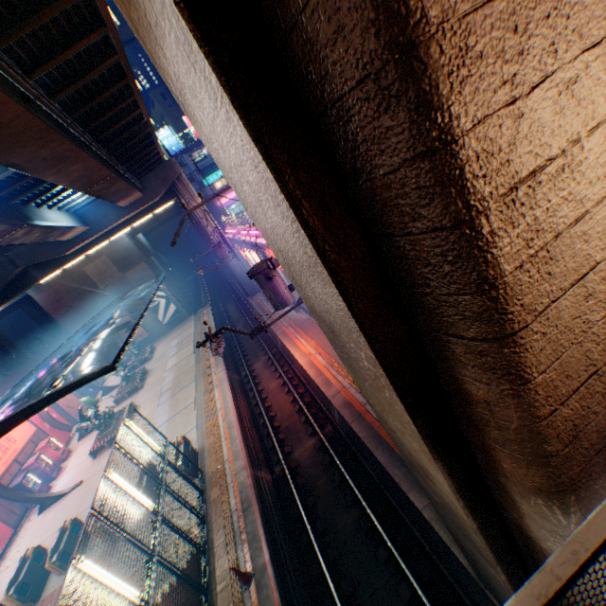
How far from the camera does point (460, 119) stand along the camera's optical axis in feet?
4.47

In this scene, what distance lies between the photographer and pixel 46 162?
1146 cm

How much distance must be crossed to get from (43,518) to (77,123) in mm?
22162

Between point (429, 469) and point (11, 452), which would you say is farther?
point (11, 452)

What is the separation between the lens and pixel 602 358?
218 cm

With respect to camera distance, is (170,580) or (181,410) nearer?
(170,580)

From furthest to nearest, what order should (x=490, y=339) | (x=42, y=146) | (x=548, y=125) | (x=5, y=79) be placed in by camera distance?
(x=42, y=146), (x=5, y=79), (x=490, y=339), (x=548, y=125)

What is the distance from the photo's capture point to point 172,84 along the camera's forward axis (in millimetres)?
2633

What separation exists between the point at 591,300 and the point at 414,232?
1.34m

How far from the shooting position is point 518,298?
5.73ft

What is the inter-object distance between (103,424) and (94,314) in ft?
62.5

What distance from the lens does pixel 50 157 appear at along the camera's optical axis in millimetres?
11297

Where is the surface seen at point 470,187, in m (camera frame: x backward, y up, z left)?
(-1.47, 0.56, -0.81)

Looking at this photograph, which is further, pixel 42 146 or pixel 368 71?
pixel 42 146

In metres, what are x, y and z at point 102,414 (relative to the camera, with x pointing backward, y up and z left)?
(-21.94, -8.06, 14.50)

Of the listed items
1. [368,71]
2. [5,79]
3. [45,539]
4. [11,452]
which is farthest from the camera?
[11,452]

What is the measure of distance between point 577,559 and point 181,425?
20.6m

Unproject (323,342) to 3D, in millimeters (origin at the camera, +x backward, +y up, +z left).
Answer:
(-18094, -2347, -1216)

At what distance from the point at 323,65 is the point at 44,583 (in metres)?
21.5

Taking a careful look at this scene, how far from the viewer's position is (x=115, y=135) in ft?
56.3

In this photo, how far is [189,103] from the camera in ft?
8.31

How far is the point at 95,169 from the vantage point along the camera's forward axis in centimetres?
1492

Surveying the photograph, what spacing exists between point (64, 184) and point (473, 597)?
835 inches
